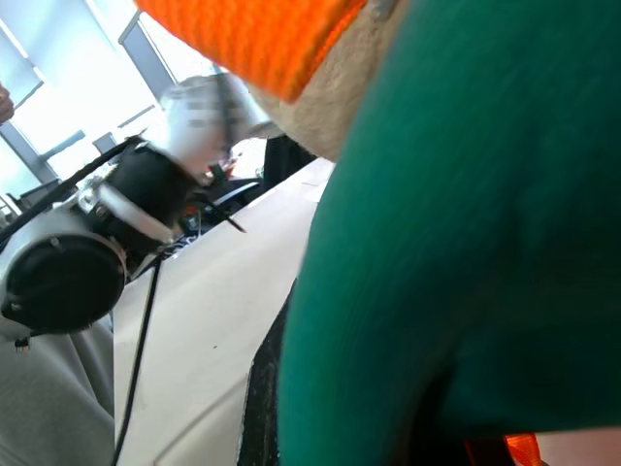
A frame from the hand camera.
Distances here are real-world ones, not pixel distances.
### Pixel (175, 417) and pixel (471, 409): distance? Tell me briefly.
About 15.2in, straight-line.

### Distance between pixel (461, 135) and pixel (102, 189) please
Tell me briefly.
Roughly 9.7in in a straight line.

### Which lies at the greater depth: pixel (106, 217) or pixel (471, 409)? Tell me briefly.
Pixel (106, 217), I'd say.

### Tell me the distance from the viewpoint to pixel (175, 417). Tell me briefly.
Looks like 14.8in.

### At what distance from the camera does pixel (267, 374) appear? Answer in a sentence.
The camera is 2.6in from pixel (267, 374).

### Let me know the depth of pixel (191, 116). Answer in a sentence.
Pixel (191, 116) sits about 10.2in away.

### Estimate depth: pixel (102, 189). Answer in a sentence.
Pixel (102, 189) sits about 9.6in away.

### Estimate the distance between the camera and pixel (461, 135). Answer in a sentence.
It's 1.8in away.

